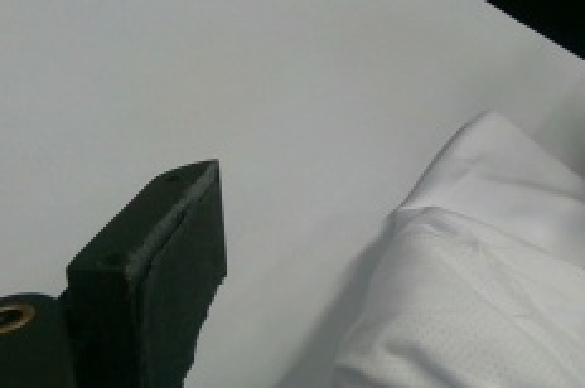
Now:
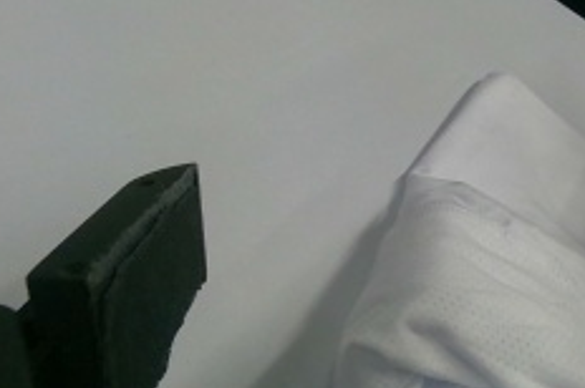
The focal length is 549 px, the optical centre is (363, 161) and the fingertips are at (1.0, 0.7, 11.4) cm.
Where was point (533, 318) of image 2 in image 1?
[502, 332]
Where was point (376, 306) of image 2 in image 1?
[360, 330]
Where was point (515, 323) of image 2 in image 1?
[484, 338]
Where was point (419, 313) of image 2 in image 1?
[395, 336]
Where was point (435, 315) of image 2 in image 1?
[408, 336]
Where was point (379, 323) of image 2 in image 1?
[360, 347]
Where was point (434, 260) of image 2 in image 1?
[413, 286]
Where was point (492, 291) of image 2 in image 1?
[463, 310]
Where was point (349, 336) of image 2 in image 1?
[336, 359]
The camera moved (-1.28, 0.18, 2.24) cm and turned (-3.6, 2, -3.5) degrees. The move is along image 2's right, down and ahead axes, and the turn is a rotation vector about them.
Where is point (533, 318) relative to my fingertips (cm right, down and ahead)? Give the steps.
Match in image 1: (502, 332)
Lens distortion: small
Without the rotation = (502, 332) rotated by (3.6, -2, 3.5) degrees = (470, 301)
Disparity in x = 470 - 533 = -63 px
Pixels from centre = 470 - 363 = 107 px
Depth = (focal length * move right - pixels from centre * move ahead) / disparity = (549 * (-1.28) - 107 * 2.24) / (-63) = (-702.72 - 239.68) / (-63) = -942.4 / (-63) = 15.0 cm
Right of the camera = (x - centre x) * depth / focal length = (533 - 363) * 15.0 / 549 = 4.6 cm
Down from the camera = (y - centre y) * depth / focal length = (318 - 161) * 15.0 / 549 = 4.3 cm
From the fingertips = (right, down, depth) - fingertips = (4.6, 4.3, 15.0) - (1.0, 0.7, 11.4) = (3.6, 3.6, 3.6) cm
Is that point where the fingertips would close? no
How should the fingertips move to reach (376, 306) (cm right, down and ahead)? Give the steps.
Match in image 1: (360, 330)
Lens distortion: small
Without the rotation = (360, 330) rotated by (3.6, -2, 3.5) degrees = (332, 292)
Disparity in x = 332 - 376 = -44 px
Pixels from centre = 332 - 363 = -31 px
Depth = (focal length * move right - pixels from centre * move ahead) / disparity = (549 * (-1.28) - (-31) * 2.24) / (-44) = (-702.72 - (-69.44)) / (-44) = -633.28 / (-44) = 14.4 cm
Right of the camera = (x - centre x) * depth / focal length = (376 - 363) * 14.4 / 549 = 0.3 cm
Down from the camera = (y - centre y) * depth / focal length = (306 - 161) * 14.4 / 549 = 3.8 cm
From the fingertips = (right, down, depth) - fingertips = (0.3, 3.8, 14.4) - (1.0, 0.7, 11.4) = (-0.7, 3.1, 3.0) cm
Is that point where the fingertips would close? no
